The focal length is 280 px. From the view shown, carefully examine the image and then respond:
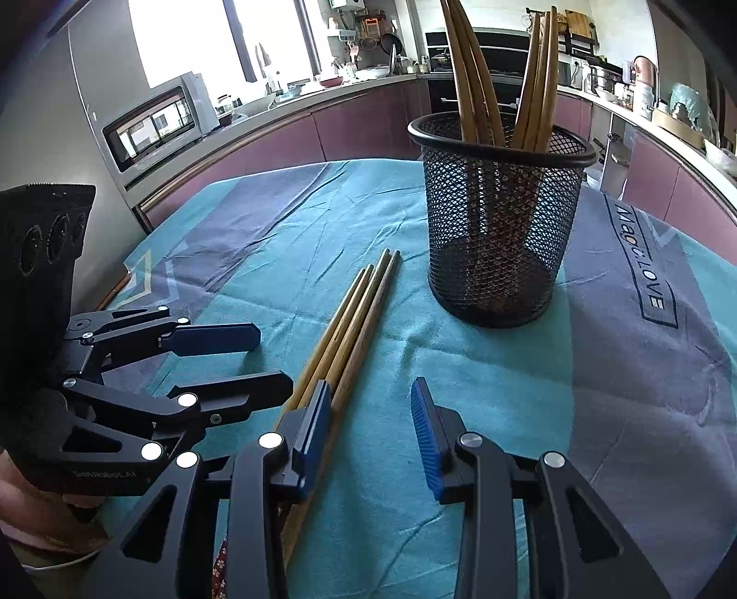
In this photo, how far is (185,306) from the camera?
0.674 feet

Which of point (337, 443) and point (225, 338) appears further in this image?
point (225, 338)

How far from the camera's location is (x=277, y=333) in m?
0.168

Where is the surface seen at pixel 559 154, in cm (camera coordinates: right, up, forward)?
(6.5, 5.7, 6.9)

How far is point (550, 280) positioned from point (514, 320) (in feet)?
0.098

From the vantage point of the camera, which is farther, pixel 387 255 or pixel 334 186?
pixel 334 186

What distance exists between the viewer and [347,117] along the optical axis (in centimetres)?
103.8

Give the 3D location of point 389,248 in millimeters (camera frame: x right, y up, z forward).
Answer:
(14, 51, 201)

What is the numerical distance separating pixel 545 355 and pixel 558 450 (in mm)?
51

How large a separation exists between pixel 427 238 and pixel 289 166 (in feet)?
2.755

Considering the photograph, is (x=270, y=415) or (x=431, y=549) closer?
(x=431, y=549)

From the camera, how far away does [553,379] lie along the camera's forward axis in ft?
0.386

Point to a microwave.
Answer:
[157, 125]

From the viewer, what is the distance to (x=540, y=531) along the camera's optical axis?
4.8 cm

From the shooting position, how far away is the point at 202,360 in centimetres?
16.5

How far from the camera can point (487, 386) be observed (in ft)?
0.408

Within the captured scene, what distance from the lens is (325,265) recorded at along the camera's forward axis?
20.2cm

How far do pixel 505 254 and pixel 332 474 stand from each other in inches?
4.81
